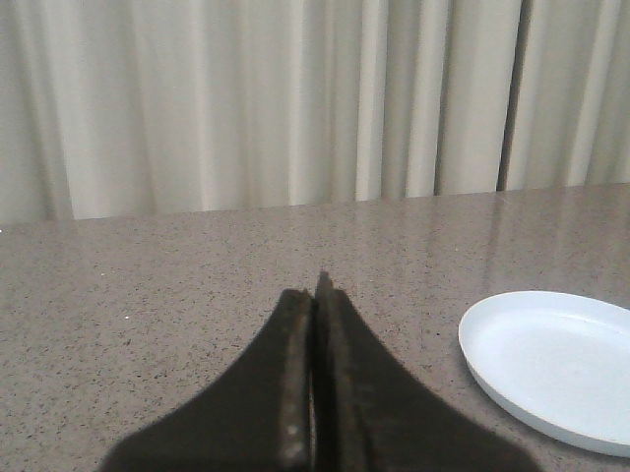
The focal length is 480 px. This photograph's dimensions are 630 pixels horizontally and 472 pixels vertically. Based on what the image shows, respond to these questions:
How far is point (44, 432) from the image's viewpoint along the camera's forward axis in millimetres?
328

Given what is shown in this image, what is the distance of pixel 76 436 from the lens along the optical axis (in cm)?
32.5

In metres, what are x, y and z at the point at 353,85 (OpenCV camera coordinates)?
(0.056, -0.192, 0.717)

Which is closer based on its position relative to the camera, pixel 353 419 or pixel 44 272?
pixel 353 419

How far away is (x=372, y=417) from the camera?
6.4cm

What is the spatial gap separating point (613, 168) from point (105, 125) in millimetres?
841

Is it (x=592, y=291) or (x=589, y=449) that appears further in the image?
(x=592, y=291)

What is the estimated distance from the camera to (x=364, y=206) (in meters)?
0.74

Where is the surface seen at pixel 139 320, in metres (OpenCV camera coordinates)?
(-0.166, 0.099, 0.455)

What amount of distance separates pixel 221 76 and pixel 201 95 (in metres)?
0.04

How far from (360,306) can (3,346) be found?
319 mm

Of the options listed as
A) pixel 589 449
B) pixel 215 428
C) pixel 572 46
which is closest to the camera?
pixel 215 428

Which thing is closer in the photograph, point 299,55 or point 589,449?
point 589,449

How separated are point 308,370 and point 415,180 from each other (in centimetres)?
72.1

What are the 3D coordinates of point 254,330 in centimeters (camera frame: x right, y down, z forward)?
(-5.5, 10.5, 43.6)

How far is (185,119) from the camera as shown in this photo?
68.6cm

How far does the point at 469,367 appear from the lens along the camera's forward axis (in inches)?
14.49

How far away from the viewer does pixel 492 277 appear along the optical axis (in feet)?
1.74

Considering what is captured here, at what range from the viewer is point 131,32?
25.52 inches

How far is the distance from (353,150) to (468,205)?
7.72 inches

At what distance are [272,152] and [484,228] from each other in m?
0.33

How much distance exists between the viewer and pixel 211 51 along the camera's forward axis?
0.66m

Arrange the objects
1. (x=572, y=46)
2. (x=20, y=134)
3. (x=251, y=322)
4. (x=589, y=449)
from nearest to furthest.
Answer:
(x=589, y=449) → (x=251, y=322) → (x=20, y=134) → (x=572, y=46)
